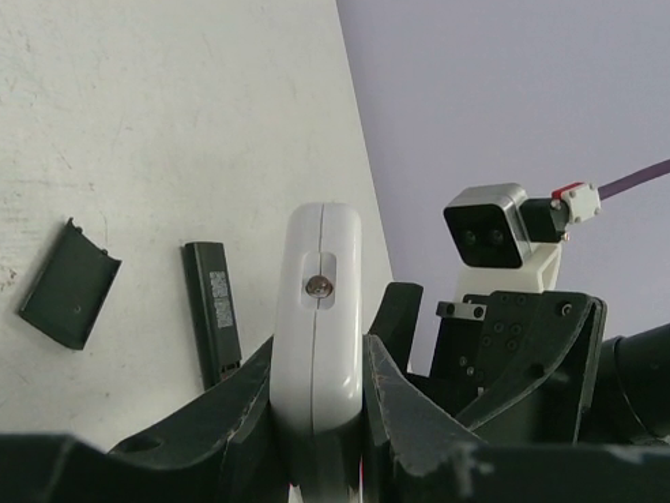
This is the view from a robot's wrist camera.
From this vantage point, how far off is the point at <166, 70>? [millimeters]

412 mm

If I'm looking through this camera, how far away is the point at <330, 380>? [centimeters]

9.0 cm

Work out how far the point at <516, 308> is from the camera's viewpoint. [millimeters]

261 mm

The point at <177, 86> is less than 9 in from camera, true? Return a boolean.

False

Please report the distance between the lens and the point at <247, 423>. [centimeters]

8.3 cm

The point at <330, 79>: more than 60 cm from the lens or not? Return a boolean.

True

